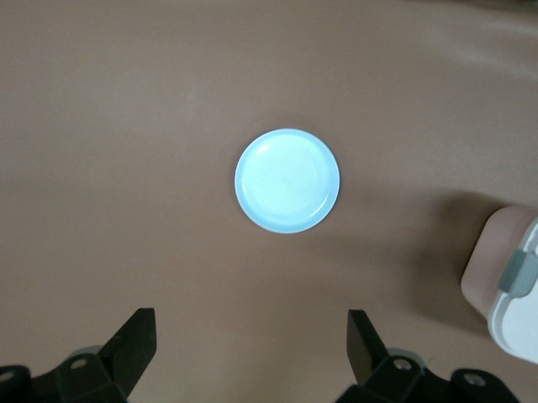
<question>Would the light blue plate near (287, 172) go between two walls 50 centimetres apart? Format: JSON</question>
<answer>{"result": true}</answer>
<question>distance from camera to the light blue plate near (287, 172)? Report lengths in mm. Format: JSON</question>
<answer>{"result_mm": 590}</answer>
